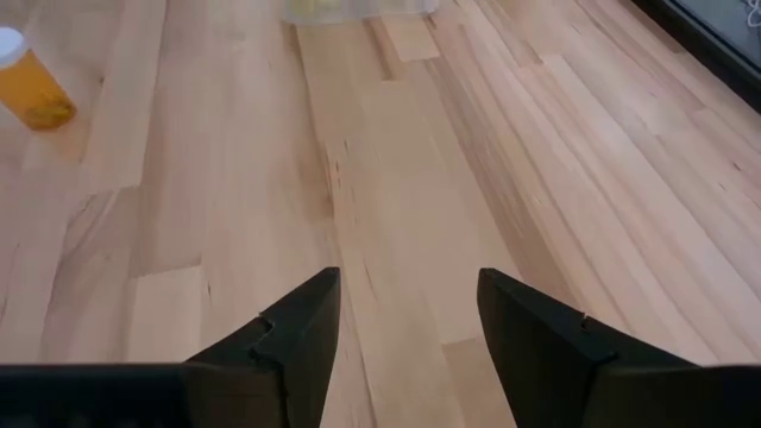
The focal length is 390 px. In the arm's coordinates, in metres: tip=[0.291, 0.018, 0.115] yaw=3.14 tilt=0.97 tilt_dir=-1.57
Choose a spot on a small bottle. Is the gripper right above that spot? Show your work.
Small bottle: pixel (32, 95)
Where the gripper would land: (398, 385)
Gap right in the image ~ -0.286 m
Gap up in the image ~ 0.207 m
Image right, in the arm's axes = (cos(yaw), sin(yaw)) = (cos(3.14), sin(3.14)) = (-1.000, 0.002)
Image up, in the arm's axes = (-sin(yaw), cos(yaw)) = (-0.002, -1.000)
Move = gap right * image right + gap up * image up = -0.286 * (-1.000, 0.002) + 0.207 * (-0.002, -1.000) = (0.286, -0.208) m
Target = tip + move = (0.291, 0.018) + (0.286, -0.208) = (0.577, -0.190) m
Distance to move = sqrt(0.286**2 + (-0.208)**2) = 0.354 m
Lined up (within 0.02 m)? 0.354 >= 0.02, so no
